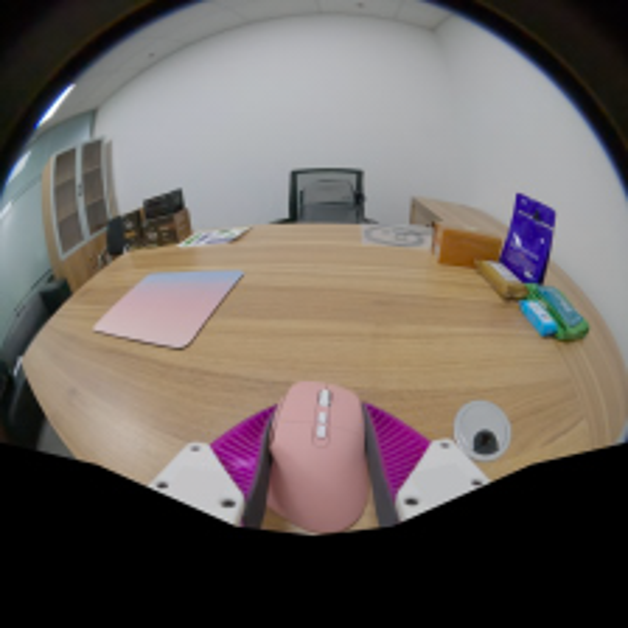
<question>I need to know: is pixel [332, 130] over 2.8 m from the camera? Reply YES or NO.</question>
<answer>NO</answer>
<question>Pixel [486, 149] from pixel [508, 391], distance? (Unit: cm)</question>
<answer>Straight line: 149.1 cm.</answer>
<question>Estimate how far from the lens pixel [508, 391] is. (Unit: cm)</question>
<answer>Approximately 19.0 cm.</answer>
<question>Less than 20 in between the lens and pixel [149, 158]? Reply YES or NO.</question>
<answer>NO</answer>
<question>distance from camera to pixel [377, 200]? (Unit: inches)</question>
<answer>Roughly 62.1 in from the viewpoint.</answer>
